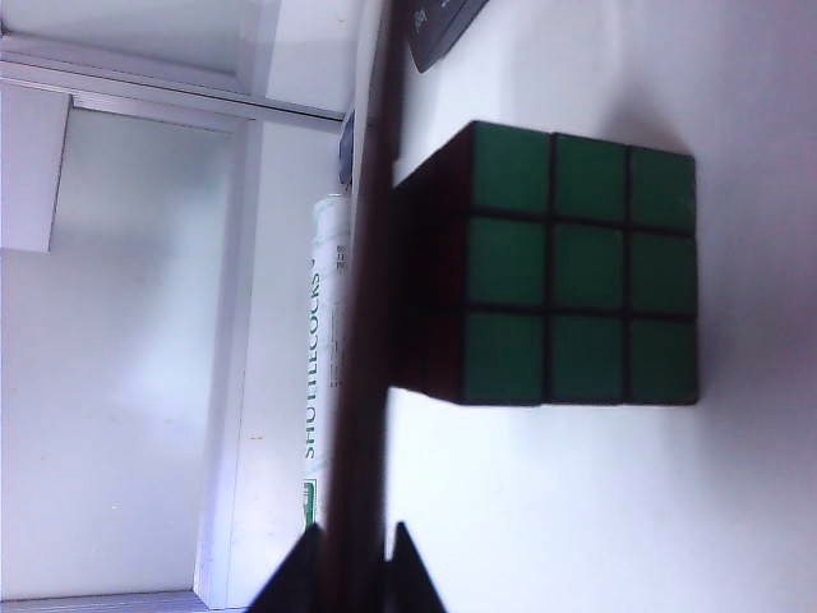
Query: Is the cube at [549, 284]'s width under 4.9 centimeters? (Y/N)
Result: N
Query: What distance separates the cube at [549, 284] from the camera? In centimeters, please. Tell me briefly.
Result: Close to 12.0 centimeters.
